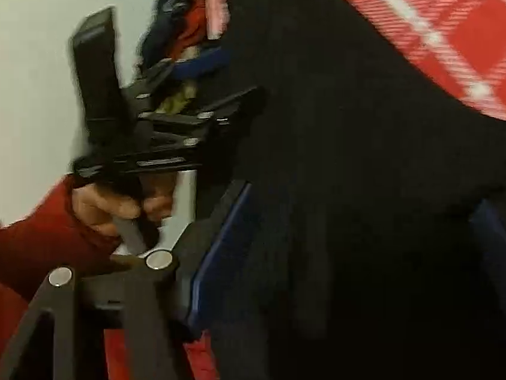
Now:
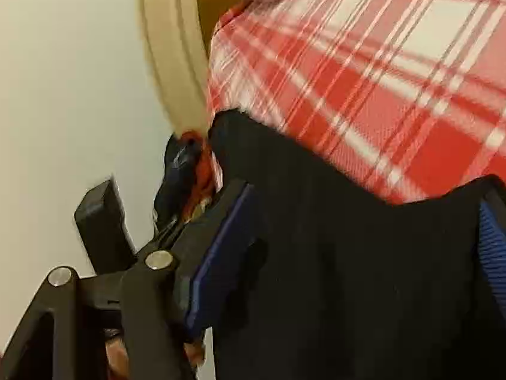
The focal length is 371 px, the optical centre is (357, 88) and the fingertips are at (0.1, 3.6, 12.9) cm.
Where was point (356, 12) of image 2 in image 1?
out of view
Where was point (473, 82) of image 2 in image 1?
out of view
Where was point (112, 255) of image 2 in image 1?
[102, 91]
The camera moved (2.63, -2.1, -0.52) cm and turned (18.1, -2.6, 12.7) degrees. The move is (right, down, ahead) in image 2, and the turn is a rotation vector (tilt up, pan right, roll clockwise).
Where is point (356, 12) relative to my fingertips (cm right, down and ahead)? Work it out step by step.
Match in image 1: out of view, so can't triangulate
Depth by eye ≈ 34.1 cm
Right of the camera ≈ -0.2 cm
Down from the camera ≈ -7.1 cm
Offset = (right, down, depth) - fingertips = (-0.2, -7.1, 34.1) - (0.1, 3.6, 12.9) = (-0.3, -10.7, 21.2) cm
Between the fingers? no
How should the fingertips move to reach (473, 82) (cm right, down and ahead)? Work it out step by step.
Match in image 1: out of view, so can't triangulate
Depth by eye ≈ 17.5 cm
Right of the camera = (x - centre x) * depth / focal length = (473 - 357) * 17.5 / 371 = 5.5 cm
Down from the camera = (y - centre y) * depth / focal length = (82 - 88) * 17.5 / 371 = -0.3 cm
Offset = (right, down, depth) - fingertips = (5.5, -0.3, 17.5) - (0.1, 3.6, 12.9) = (5.4, -3.9, 4.6) cm
Between the fingers? no
